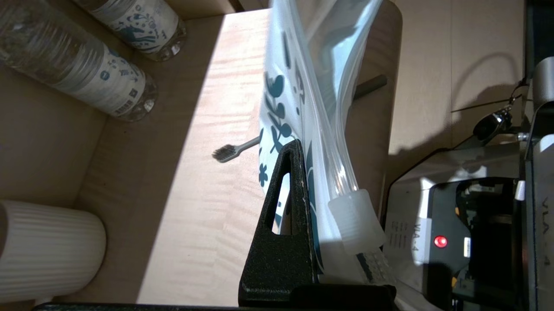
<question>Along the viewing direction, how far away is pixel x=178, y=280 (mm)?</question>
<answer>272</answer>
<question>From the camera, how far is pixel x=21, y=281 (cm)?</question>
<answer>24.8</answer>
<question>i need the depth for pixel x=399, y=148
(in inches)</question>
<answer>38.6</answer>
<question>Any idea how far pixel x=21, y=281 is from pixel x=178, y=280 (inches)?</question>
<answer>5.3</answer>
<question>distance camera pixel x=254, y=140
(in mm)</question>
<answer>288</answer>
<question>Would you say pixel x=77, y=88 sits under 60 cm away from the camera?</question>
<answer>Yes</answer>
